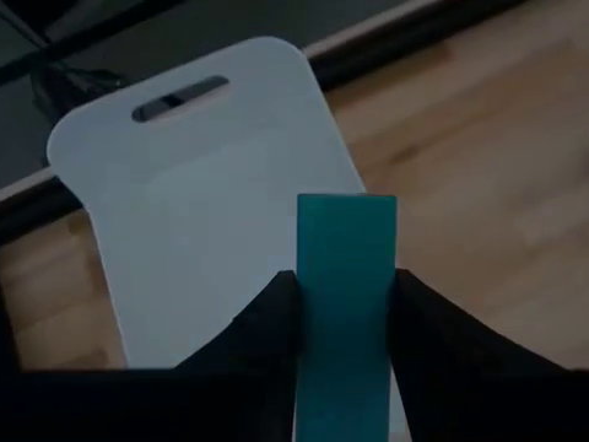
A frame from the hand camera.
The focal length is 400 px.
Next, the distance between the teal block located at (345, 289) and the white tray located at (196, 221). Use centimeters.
18.6

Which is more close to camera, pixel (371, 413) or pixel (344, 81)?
pixel (371, 413)

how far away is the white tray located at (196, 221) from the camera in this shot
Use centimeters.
26.6

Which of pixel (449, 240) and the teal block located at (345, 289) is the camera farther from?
pixel (449, 240)

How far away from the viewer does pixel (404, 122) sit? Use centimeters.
27.0

